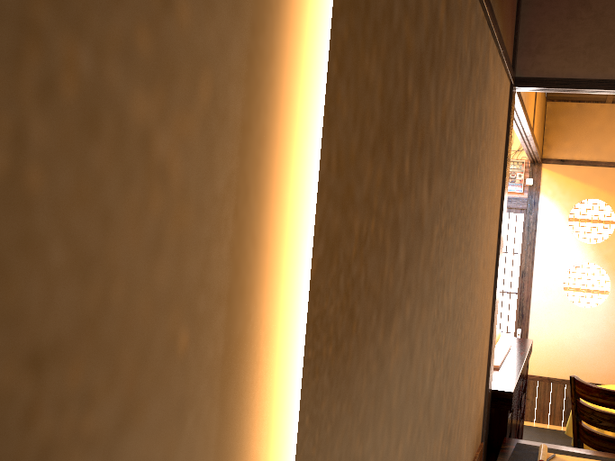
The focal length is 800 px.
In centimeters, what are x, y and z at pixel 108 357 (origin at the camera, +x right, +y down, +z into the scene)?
(-17, 11, 70)

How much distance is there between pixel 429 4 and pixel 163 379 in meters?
1.15

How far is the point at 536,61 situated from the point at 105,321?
3.42 meters

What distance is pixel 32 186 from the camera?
0.58 m

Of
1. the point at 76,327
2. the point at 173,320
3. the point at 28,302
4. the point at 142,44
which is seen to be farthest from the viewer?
the point at 173,320

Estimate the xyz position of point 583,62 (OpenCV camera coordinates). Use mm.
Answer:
(1292, -788, 3683)

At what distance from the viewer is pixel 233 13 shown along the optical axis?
2.95ft

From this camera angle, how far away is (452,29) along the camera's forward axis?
199cm

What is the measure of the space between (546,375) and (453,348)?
534cm

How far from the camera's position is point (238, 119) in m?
0.94

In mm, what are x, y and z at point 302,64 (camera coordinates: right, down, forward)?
(-8, -240, 1149)

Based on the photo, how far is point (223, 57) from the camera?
2.90 feet

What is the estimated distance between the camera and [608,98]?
7030 millimetres

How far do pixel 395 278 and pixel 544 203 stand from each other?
6.24m

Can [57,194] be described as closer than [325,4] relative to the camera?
Yes

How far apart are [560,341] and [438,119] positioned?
6003 millimetres

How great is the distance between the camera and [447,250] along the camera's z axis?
2.22m

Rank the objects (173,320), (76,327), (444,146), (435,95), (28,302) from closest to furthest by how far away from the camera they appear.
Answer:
1. (28,302)
2. (76,327)
3. (173,320)
4. (435,95)
5. (444,146)

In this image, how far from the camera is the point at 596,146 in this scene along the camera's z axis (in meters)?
7.31

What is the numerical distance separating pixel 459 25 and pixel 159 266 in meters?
1.54

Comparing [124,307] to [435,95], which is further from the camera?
[435,95]

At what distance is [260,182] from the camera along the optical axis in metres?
1.03
